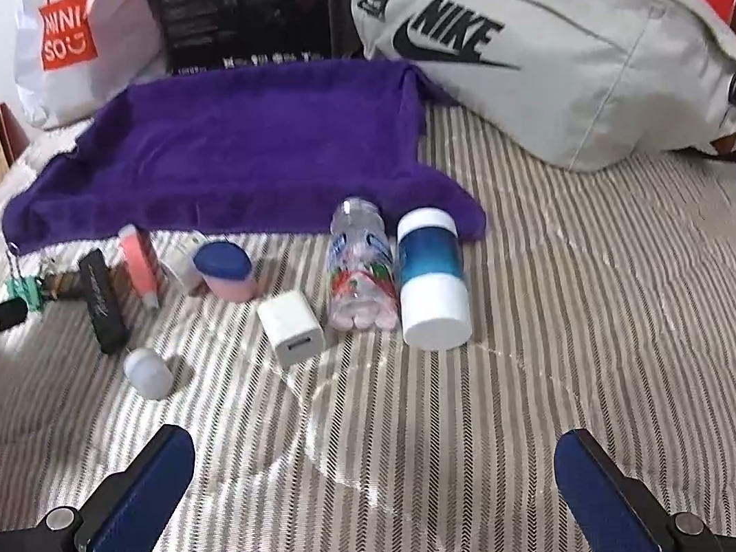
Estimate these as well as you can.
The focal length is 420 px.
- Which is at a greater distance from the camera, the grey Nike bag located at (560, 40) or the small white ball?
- The grey Nike bag.
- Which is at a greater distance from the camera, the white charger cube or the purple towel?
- The purple towel.
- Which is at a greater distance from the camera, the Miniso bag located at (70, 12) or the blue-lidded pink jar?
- The Miniso bag.
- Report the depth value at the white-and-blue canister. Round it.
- 21 cm.
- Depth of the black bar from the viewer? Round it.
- 23 cm.
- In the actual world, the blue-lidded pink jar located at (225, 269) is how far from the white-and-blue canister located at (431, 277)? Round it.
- 11 cm.
